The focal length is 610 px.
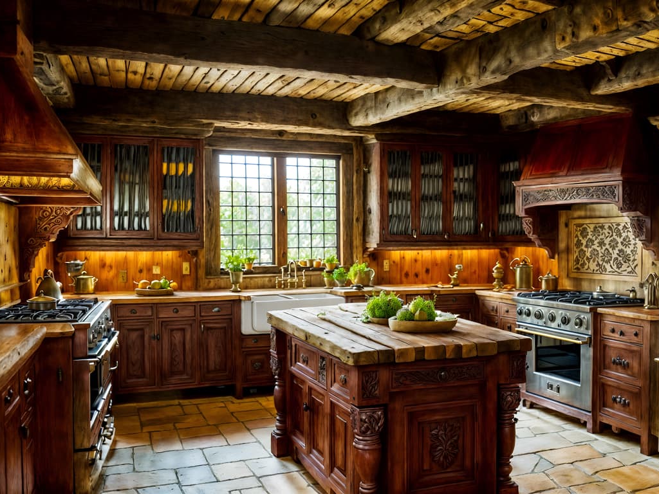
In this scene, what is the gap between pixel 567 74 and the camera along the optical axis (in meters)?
5.00

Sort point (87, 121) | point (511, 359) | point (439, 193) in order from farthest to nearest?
point (439, 193) → point (87, 121) → point (511, 359)

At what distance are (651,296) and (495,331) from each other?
1.98 meters

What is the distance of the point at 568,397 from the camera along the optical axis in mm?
5372

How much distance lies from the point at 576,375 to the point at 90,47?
15.2 ft

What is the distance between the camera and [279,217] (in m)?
7.07

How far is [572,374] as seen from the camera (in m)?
5.43

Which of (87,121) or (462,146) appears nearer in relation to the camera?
(87,121)

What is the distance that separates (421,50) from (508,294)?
2864 mm

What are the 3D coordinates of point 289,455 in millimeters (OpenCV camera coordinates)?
(-295, 1555, 4567)

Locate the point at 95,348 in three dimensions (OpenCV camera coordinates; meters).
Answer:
(-1.60, 0.70, 4.22)

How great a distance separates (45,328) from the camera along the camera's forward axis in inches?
146

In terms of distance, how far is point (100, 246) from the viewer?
606cm

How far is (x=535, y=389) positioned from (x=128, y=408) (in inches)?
153

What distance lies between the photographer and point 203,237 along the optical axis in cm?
637

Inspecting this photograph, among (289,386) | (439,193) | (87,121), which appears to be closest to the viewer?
(289,386)

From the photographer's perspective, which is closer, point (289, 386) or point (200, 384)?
point (289, 386)

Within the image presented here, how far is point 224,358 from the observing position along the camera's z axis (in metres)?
6.22

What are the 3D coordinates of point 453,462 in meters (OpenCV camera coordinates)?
(0.71, 1.24, 3.49)

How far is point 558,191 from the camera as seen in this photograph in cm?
592

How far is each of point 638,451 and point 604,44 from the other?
3.12m

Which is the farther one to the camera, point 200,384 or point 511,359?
point 200,384

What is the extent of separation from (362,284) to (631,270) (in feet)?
9.08
